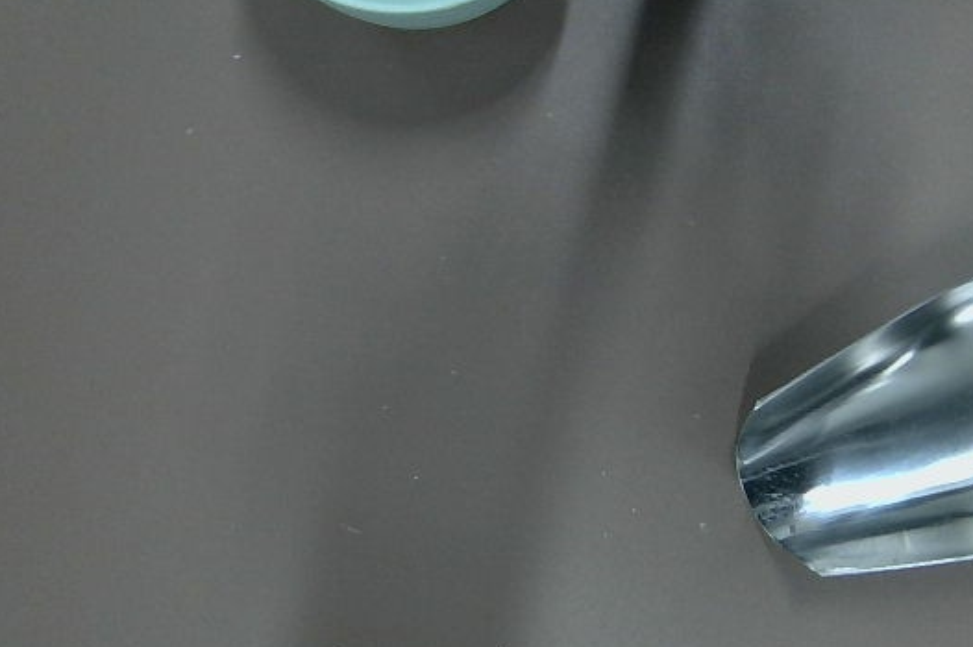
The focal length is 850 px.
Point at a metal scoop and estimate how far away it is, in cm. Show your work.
Position in the image: (951, 426)
Endpoints: (926, 301), (965, 561)
Size in the image = √((965 − 926)² + (561 − 301)²) = 263 px
Physical size ≈ 9.8 cm
Depth = focal length × physical size / size in the image = 850 × 9.8 / 263 = 31.7 cm
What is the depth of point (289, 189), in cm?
35.0
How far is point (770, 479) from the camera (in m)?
0.329
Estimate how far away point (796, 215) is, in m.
0.344
